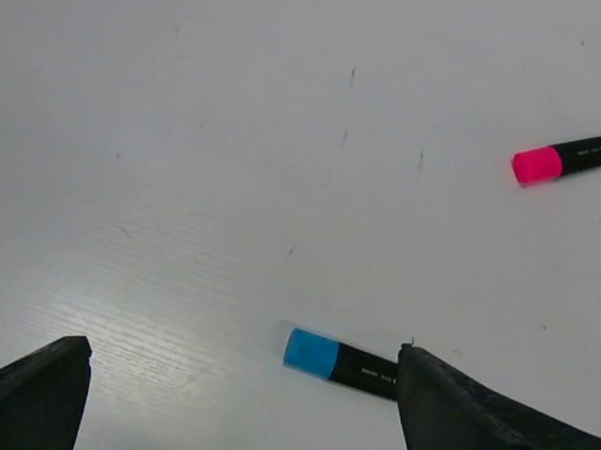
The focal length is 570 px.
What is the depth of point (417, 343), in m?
0.411
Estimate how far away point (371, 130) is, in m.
0.441
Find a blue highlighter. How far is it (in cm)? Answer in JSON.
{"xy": [312, 354], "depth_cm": 38.0}
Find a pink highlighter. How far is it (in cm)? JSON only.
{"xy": [545, 163], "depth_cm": 44.6}
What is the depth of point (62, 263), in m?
0.378
